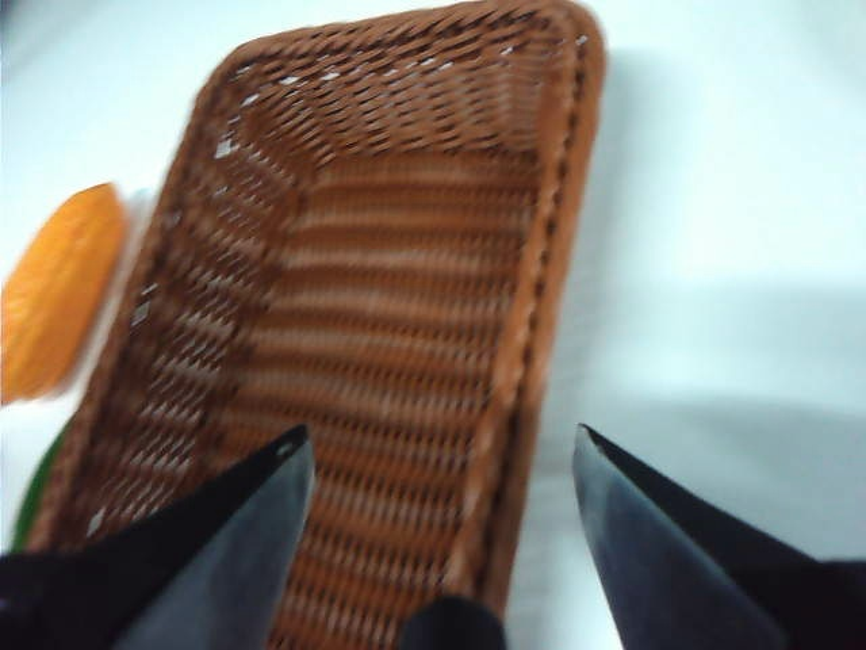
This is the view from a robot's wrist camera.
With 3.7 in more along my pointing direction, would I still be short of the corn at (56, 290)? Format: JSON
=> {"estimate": true}
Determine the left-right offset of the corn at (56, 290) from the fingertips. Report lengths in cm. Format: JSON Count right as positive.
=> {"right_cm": -20.7}
